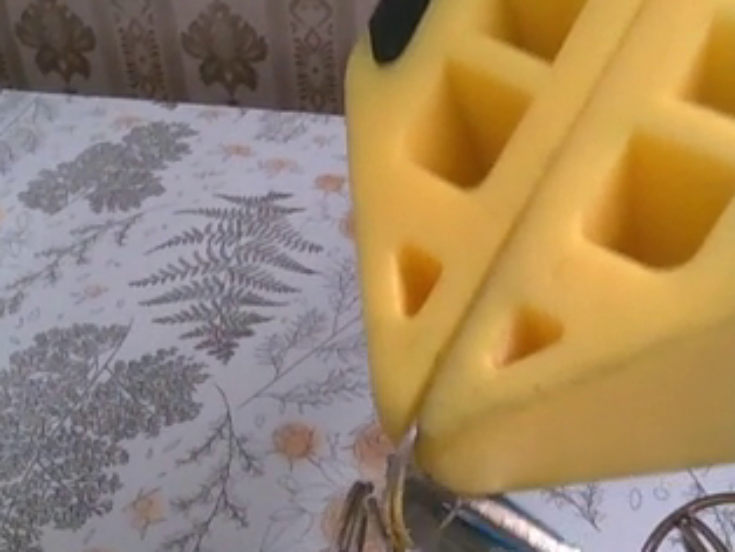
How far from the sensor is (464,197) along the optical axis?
0.081 meters

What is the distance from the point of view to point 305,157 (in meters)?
0.600

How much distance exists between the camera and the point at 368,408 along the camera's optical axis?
16.02 inches

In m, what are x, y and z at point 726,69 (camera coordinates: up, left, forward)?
(0.017, -0.030, 0.076)

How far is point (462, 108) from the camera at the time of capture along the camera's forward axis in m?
0.088

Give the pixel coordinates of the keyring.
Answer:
(392, 539)

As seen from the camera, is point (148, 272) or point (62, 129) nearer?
point (148, 272)

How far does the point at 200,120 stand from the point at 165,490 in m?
0.345

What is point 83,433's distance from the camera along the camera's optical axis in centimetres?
40.3

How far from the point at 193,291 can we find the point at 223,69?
0.940ft

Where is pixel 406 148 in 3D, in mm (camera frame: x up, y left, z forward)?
(12, -4, 86)

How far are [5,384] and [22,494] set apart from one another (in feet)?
0.245

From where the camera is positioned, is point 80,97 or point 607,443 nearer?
point 607,443

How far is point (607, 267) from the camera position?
0.240ft

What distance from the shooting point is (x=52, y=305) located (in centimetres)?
48.2

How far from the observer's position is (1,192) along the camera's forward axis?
0.581 metres

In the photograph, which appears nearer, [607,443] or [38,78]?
[607,443]

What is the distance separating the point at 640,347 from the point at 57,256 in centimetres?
49.0
